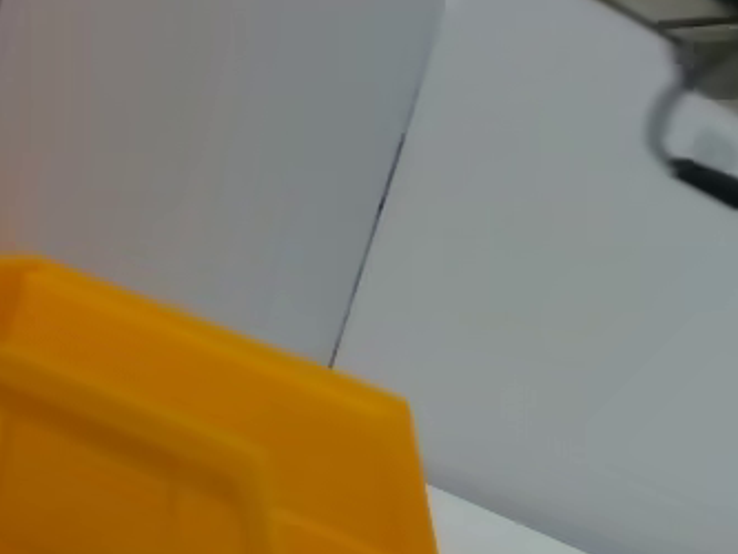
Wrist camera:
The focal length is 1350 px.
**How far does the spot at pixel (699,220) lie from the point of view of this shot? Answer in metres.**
0.831 m

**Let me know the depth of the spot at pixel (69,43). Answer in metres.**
0.570 m

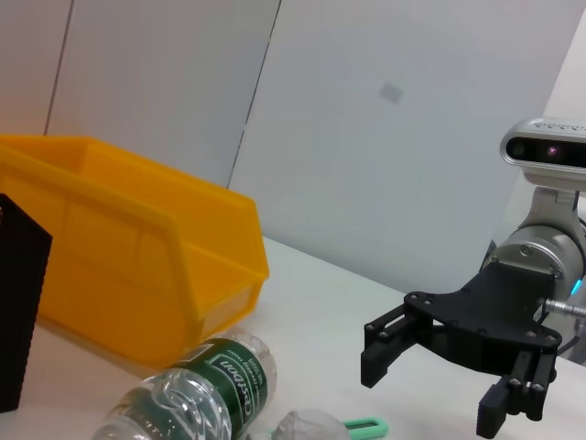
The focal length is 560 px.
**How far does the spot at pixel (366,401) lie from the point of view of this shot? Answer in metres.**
0.465 m

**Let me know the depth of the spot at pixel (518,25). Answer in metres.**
0.745 m

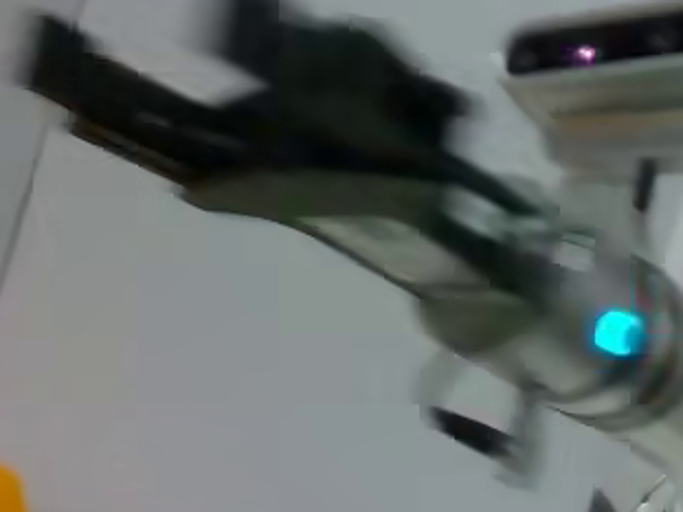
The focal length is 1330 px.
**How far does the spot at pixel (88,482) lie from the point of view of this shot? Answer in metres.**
0.858 m

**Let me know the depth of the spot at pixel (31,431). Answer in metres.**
0.861 m

